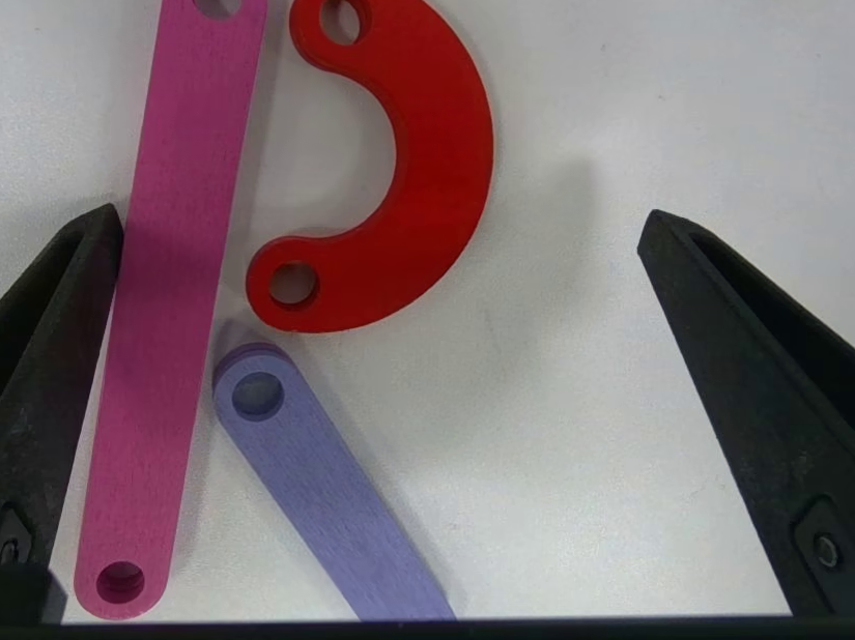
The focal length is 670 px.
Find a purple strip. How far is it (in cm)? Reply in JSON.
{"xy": [326, 501], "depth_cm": 14.0}
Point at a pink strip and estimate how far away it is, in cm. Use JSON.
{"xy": [175, 277], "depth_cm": 12.5}
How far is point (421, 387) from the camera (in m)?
0.15
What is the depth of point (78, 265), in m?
0.10
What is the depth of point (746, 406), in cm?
9.1
